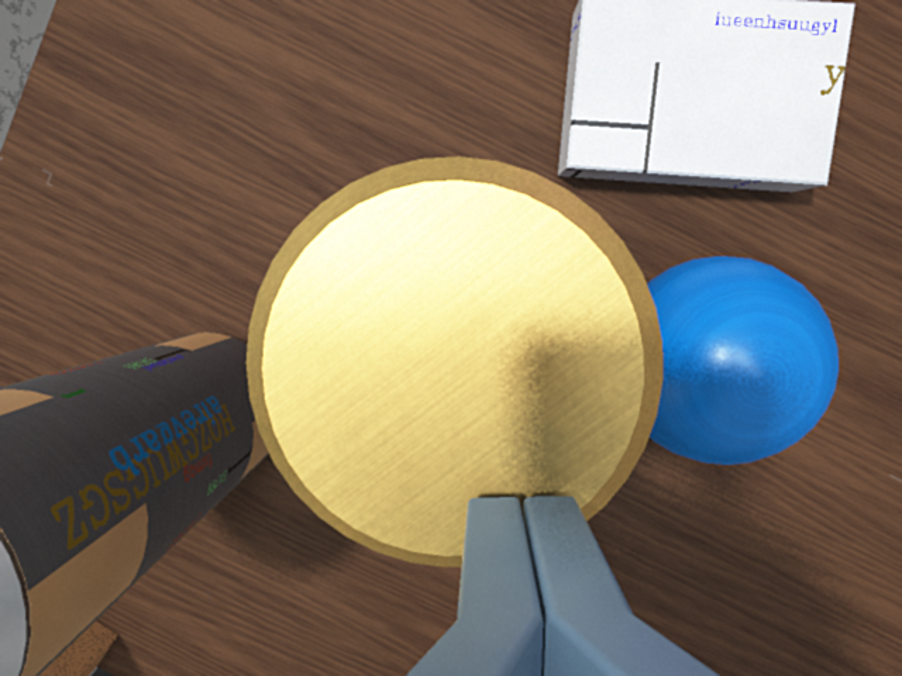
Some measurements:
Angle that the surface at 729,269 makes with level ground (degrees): 65°
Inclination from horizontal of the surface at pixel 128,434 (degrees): 90°
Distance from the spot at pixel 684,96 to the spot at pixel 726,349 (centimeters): 8 cm
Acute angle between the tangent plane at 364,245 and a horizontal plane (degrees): 0°
